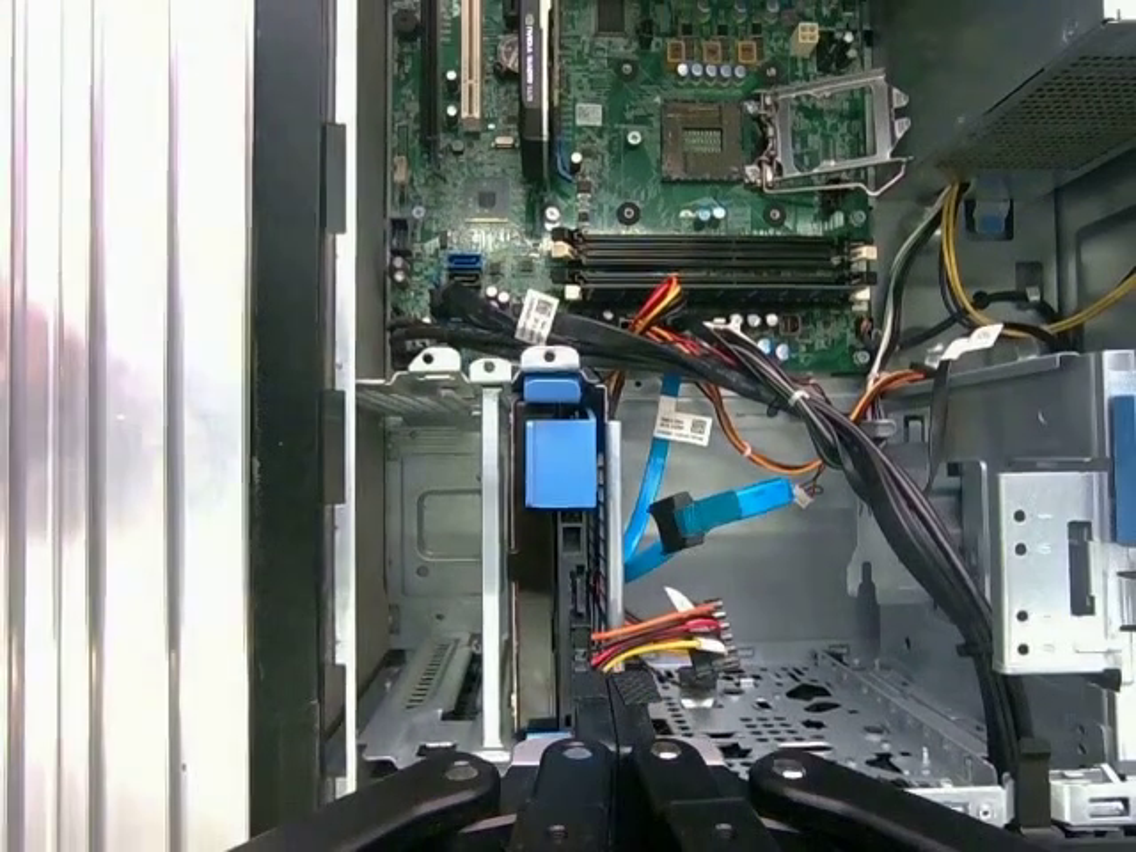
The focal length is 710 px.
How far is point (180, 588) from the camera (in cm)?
35.8
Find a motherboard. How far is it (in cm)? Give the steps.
Pixel: (581, 142)
Edges: (391, 186), (852, 186)
Size in the image = 852 − 391 = 461 px
Physical size ≈ 22.8 cm
Depth = focal length × physical size ÷ size in the image = 710 × 22.8 ÷ 461 = 35.1 cm
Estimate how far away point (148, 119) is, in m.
0.364
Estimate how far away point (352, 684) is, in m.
0.195
